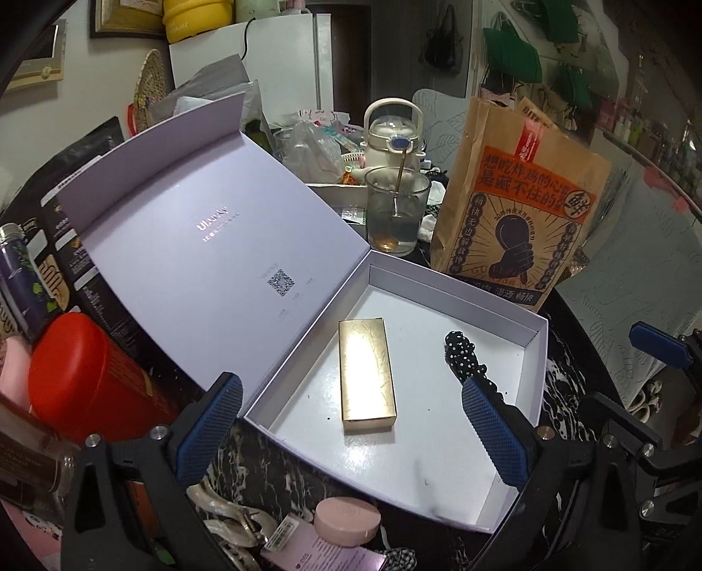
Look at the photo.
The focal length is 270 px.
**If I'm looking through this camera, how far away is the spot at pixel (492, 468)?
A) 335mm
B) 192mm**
B) 192mm

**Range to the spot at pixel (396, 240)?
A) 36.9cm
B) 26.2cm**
A) 36.9cm

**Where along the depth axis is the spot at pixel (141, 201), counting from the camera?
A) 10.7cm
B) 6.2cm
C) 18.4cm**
C) 18.4cm

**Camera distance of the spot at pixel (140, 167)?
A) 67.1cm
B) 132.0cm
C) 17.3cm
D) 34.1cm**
C) 17.3cm

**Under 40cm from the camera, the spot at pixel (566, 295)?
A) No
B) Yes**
A) No

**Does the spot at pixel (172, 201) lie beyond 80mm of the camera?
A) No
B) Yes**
B) Yes

